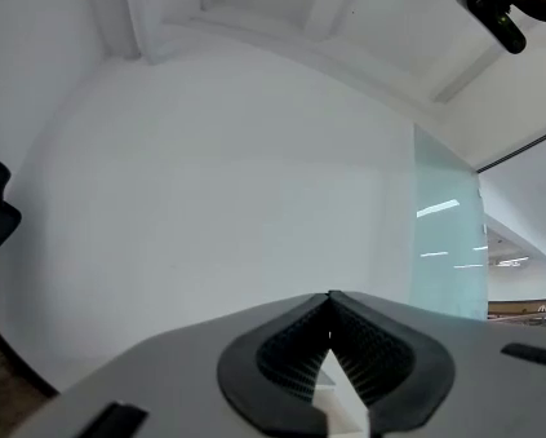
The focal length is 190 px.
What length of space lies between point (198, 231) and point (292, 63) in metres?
1.283

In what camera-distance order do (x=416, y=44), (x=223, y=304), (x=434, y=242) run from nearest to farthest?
(x=223, y=304) → (x=434, y=242) → (x=416, y=44)

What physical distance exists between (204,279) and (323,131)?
1003mm

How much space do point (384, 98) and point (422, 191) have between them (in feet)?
3.880

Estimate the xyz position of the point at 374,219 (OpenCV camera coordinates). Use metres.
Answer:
(0.563, 0.008, 0.985)

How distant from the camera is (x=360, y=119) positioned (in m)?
1.134

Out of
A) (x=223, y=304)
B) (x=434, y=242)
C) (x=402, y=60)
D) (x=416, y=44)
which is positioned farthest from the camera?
(x=402, y=60)

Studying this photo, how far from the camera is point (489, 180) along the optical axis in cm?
143.9

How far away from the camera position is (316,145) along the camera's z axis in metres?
1.039

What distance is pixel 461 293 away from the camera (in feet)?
2.985

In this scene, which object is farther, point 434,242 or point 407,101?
point 407,101

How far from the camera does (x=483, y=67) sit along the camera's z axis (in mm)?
988

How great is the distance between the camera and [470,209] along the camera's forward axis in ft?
3.396

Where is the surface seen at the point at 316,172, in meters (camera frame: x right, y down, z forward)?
(0.229, -0.249, 1.003)

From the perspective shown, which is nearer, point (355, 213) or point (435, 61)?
point (355, 213)

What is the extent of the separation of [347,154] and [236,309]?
1.001 m

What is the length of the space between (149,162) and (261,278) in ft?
2.515

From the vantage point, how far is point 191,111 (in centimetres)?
98.7

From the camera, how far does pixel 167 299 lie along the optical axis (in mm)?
798

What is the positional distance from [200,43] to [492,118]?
272.6 centimetres

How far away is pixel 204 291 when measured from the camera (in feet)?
2.706

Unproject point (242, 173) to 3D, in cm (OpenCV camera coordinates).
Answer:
(-15.4, -21.7, 95.1)

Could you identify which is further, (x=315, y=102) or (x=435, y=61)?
(x=435, y=61)
